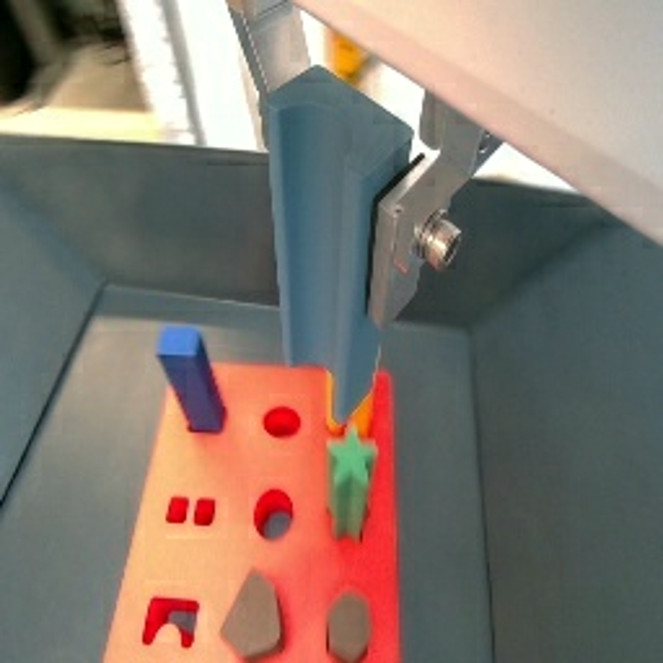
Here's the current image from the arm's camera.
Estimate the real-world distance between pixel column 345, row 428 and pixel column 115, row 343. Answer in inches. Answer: 12.2 in.
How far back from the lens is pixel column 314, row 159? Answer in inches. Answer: 4.9 in.
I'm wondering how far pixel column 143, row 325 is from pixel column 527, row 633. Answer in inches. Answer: 19.0 in.
